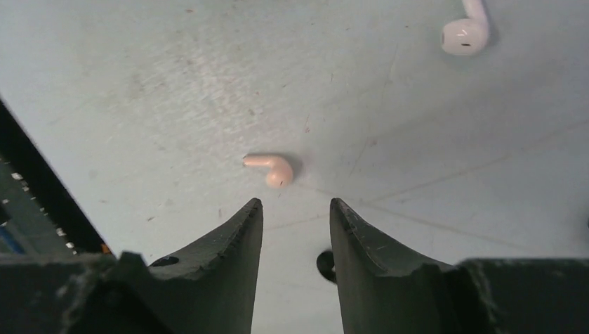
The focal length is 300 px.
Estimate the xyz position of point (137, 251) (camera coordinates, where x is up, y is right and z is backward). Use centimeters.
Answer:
(-6.7, -12.5, -24.0)

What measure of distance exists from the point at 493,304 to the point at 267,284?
8.21 inches

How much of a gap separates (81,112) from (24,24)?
5.7cm

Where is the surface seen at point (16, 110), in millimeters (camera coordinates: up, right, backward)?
(39, -192, -207)

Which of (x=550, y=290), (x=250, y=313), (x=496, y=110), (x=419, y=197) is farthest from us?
(x=419, y=197)

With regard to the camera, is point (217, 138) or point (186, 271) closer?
point (186, 271)

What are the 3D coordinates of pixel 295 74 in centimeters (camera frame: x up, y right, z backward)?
(4.8, 0.0, -15.7)

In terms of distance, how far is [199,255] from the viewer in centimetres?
8.0

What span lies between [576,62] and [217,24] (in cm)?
16.6

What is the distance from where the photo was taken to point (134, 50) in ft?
0.56

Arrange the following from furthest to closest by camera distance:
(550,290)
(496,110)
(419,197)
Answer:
(419,197) → (496,110) → (550,290)

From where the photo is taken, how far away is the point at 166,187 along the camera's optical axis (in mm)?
206

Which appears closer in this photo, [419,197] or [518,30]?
[518,30]

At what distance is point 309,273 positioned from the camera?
8.23 inches

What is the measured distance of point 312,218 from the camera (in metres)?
0.19

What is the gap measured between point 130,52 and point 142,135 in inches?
1.97

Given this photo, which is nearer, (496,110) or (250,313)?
(250,313)

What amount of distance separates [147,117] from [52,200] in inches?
5.10

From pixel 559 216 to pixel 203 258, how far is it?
0.18 m

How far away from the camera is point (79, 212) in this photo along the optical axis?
24.4 centimetres

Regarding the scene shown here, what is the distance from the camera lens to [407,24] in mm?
137

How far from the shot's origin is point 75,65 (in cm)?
18.3

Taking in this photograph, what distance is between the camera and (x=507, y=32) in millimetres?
130
